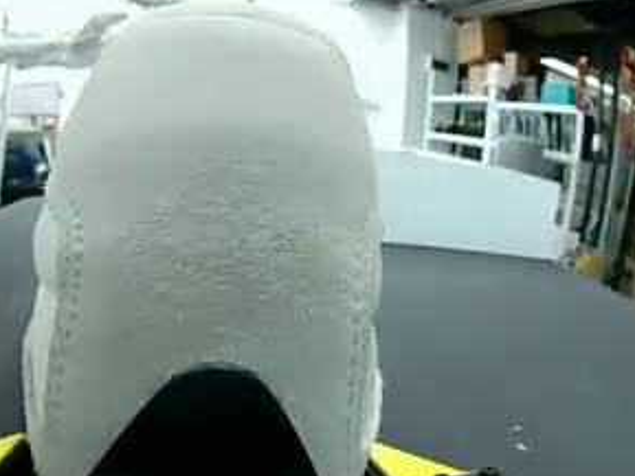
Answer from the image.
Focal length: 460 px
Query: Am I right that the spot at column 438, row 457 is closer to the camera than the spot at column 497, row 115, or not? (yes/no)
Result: yes
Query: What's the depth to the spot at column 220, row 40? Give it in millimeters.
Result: 84
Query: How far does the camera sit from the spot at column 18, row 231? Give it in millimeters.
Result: 360
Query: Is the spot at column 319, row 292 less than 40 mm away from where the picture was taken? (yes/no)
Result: no
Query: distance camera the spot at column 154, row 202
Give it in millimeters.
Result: 76
